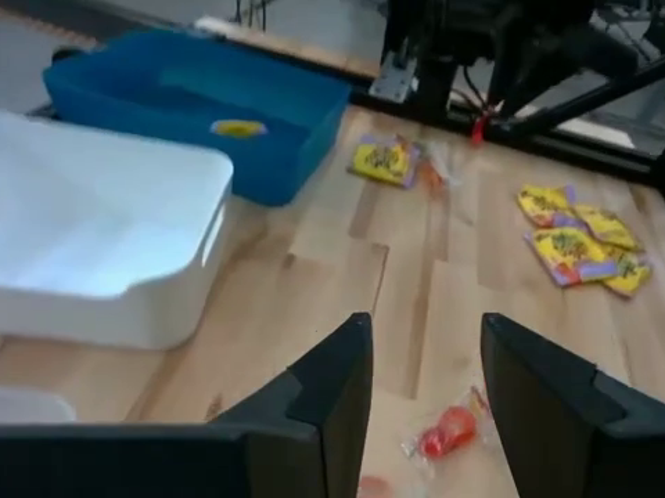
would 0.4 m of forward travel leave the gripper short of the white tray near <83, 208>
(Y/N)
N
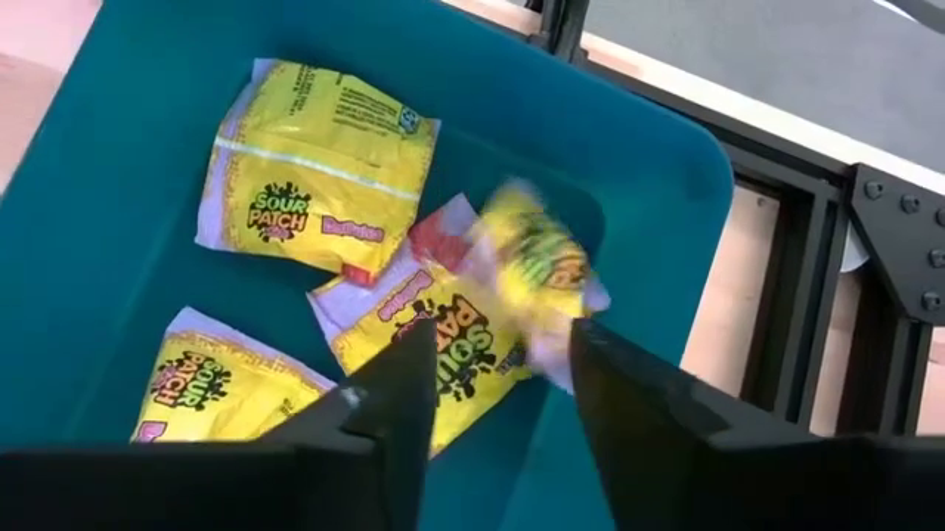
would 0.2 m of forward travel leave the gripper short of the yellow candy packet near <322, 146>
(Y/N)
N
